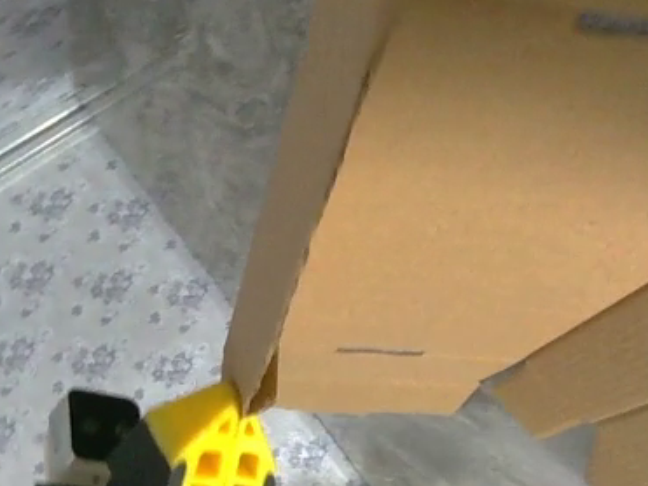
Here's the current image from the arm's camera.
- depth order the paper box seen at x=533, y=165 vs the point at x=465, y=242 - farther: point at x=465, y=242
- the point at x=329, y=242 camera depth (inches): 8.3
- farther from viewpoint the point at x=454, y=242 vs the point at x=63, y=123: point at x=63, y=123
